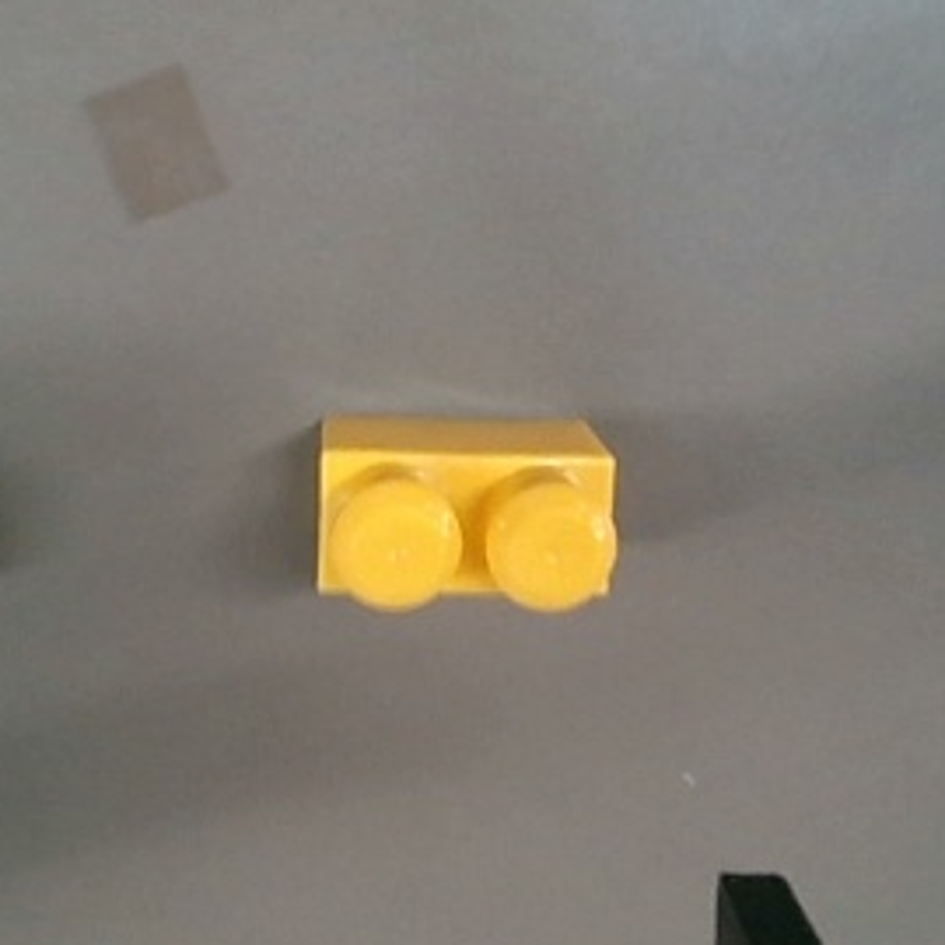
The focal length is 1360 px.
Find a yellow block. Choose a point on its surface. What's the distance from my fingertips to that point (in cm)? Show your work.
Where the fingertips would meet: pixel (321, 906), depth ≈ 16.4 cm
Yellow block: pixel (439, 509), depth ≈ 27.2 cm
Forward = object depth - fingertip depth = 27.2 - 16.4 = 10.8 cm
Right of the fingertips ≈ 1.7 cm
Down from the fingertips ≈ -3.9 cm
Total distance = √(forward² + right² + down²) = √(10.8² + 1.7² + (-3.9)²) = 11.6 cm
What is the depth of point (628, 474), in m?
0.323
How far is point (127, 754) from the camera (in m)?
0.325
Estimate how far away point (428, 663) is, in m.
0.327
